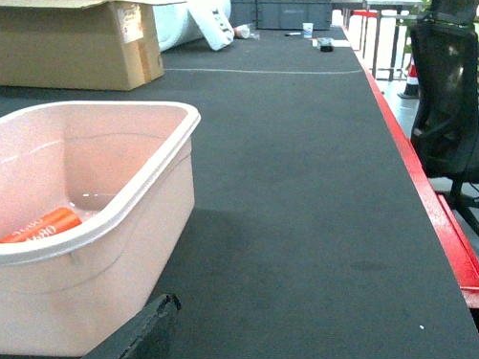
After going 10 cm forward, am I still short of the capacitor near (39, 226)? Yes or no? yes
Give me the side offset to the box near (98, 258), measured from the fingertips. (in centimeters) left by 15.6 cm
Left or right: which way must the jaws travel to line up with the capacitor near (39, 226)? left
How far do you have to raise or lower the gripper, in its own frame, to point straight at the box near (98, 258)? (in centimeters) down by 9.7 cm
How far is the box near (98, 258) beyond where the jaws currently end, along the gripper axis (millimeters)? 151 mm
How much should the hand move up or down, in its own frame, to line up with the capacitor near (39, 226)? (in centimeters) down by 15.5 cm
